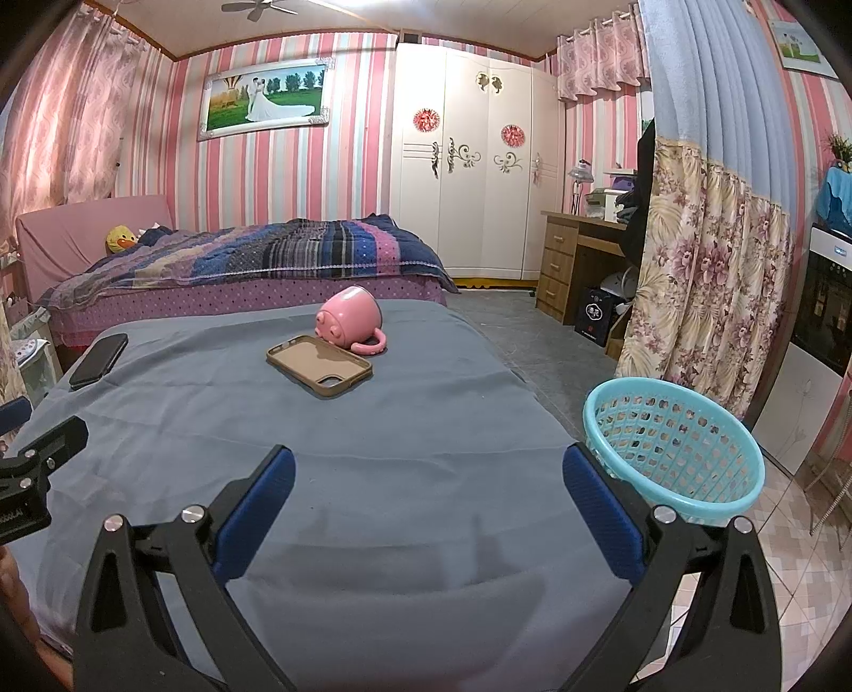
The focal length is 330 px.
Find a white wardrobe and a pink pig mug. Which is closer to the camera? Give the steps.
White wardrobe: at (469, 176), depth ≈ 238.4 cm
Pink pig mug: at (349, 318), depth ≈ 41.8 cm
Comparison: 41.8 < 238.4
Closer to the camera: pink pig mug
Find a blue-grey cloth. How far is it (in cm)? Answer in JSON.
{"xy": [404, 415], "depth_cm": 31.3}
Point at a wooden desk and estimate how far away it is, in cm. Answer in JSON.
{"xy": [575, 255], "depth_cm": 188.6}
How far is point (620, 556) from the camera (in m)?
0.06
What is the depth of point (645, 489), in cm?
20.9
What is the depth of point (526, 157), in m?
2.40
